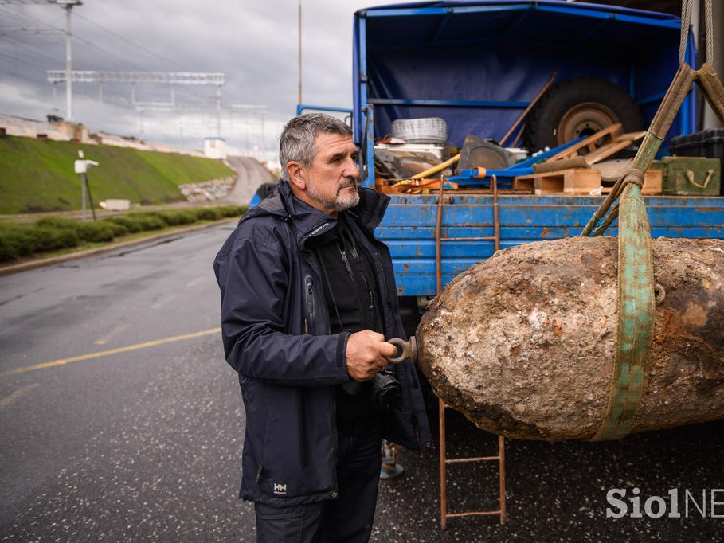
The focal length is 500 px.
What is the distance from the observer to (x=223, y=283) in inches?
66.0

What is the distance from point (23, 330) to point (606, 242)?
7182 mm

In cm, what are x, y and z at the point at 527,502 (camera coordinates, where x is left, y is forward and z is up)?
(-92, 278, -129)

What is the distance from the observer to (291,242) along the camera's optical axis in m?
1.71

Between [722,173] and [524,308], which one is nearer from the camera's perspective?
[524,308]

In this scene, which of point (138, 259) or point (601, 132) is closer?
point (601, 132)

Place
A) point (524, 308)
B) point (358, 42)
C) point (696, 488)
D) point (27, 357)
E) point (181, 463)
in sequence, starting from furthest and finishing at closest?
point (27, 357) > point (358, 42) > point (181, 463) > point (696, 488) > point (524, 308)

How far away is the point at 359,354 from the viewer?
1457 millimetres

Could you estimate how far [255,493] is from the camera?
1655 millimetres

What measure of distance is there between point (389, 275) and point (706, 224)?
2.13m

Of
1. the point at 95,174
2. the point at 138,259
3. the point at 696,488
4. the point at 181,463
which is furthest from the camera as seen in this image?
the point at 95,174

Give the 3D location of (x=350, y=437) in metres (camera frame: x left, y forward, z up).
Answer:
(0.04, 1.84, -0.61)

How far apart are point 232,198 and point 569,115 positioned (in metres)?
41.3

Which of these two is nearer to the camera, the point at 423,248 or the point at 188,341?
the point at 423,248

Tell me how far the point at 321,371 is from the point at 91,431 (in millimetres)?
3181

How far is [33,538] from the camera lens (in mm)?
2645

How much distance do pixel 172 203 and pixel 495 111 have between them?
33.0 metres

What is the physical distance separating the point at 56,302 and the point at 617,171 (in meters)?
8.11

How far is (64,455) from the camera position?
11.5 feet

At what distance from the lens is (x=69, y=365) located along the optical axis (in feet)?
17.4

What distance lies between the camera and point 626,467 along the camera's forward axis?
3.07 m

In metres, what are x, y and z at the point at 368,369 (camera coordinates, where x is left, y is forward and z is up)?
(-0.02, 1.46, -0.28)

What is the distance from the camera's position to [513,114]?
5372 mm
